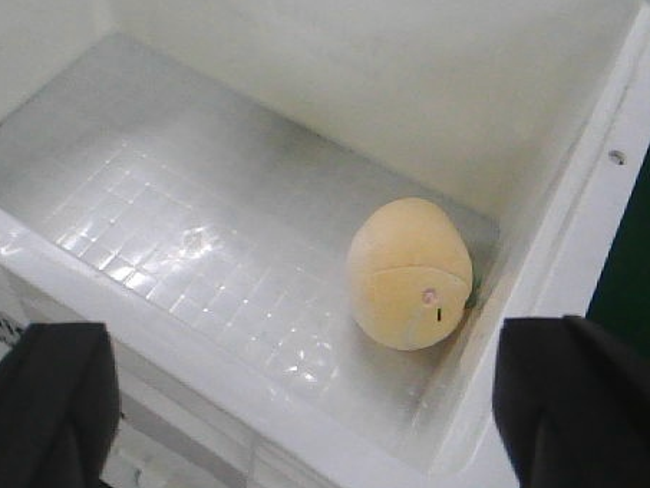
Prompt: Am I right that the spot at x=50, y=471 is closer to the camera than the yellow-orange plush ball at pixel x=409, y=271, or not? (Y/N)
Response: Y

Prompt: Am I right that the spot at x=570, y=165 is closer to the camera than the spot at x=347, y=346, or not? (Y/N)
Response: Y

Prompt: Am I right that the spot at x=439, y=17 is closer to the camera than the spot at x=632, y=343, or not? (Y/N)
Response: Y

